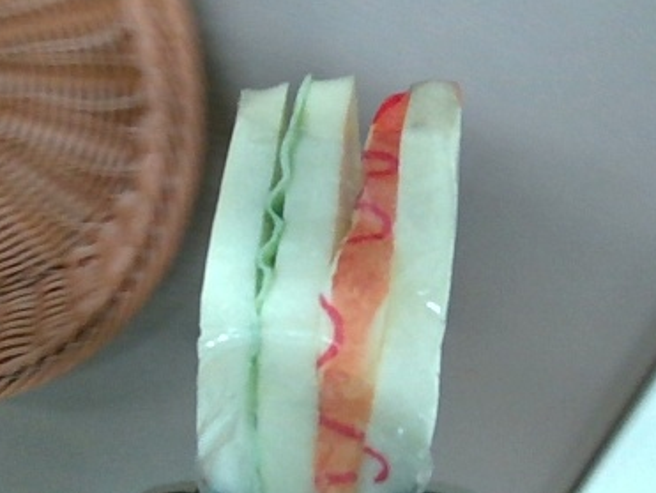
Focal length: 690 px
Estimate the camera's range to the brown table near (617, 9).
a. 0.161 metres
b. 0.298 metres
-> b
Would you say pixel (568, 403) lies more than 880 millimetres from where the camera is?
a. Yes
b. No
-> b
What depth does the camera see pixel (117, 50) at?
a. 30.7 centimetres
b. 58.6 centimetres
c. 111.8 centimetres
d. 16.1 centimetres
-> a
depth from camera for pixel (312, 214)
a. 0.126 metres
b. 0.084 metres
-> a
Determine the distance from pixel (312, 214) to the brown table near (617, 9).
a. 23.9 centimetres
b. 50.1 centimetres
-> a
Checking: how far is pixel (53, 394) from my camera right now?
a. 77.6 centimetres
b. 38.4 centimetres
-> b
